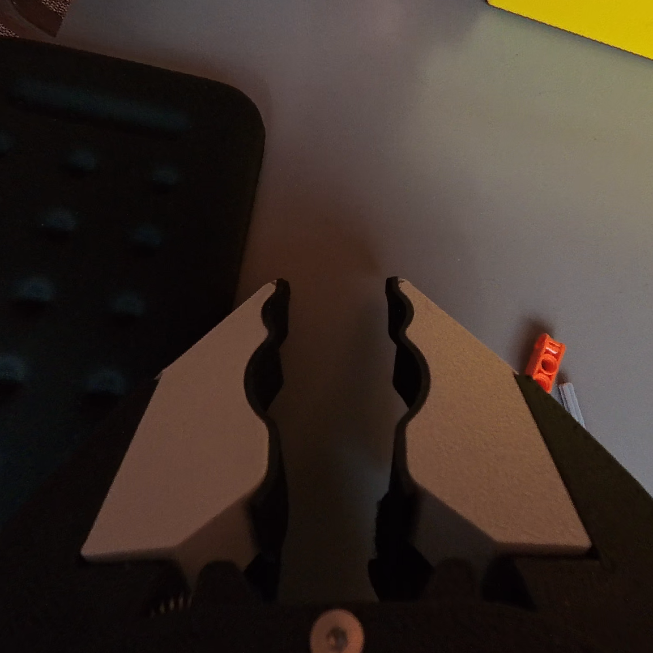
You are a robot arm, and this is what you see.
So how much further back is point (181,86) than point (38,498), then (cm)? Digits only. 8.1
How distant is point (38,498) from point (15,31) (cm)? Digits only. 122.8
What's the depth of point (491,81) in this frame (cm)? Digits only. 20.2
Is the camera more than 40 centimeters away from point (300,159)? no
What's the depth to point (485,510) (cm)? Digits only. 6.7
